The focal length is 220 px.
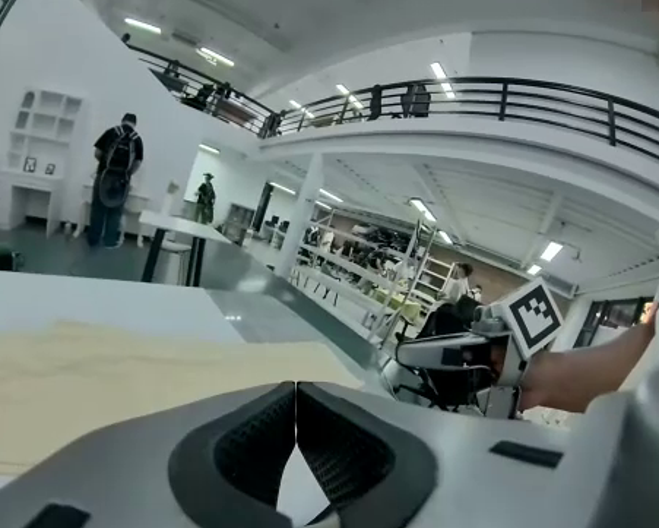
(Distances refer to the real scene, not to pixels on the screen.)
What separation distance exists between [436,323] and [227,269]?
3127 mm

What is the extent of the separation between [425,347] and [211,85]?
6.800m

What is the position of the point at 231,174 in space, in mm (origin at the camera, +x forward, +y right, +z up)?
(5879, -2816, 2678)

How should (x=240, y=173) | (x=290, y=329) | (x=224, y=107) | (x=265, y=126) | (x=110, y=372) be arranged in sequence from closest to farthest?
1. (x=110, y=372)
2. (x=290, y=329)
3. (x=224, y=107)
4. (x=265, y=126)
5. (x=240, y=173)

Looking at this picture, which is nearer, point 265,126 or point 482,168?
point 482,168

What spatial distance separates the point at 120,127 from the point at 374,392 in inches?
133.20

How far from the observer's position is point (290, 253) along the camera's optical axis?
3.964 m

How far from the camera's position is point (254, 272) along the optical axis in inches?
152.14

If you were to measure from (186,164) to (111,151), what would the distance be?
1.428 m

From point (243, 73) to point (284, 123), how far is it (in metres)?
3.615

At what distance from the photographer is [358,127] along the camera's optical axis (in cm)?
306.2

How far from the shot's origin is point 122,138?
1715 mm

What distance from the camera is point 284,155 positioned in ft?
14.673

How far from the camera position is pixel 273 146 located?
15.738 feet

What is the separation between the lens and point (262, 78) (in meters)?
6.279

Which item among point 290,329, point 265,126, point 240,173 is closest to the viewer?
point 290,329

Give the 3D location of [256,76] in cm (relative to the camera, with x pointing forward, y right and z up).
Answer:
(626.2, -234.2, 671.7)

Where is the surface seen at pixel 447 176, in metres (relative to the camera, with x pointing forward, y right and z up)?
(3.352, 1.942, 1.412)

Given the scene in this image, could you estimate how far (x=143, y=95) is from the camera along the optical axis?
214.6cm

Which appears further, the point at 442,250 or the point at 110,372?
the point at 442,250

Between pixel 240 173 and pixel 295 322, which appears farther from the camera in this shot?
pixel 240 173

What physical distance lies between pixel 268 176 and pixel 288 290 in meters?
4.504

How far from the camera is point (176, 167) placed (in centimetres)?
294.1
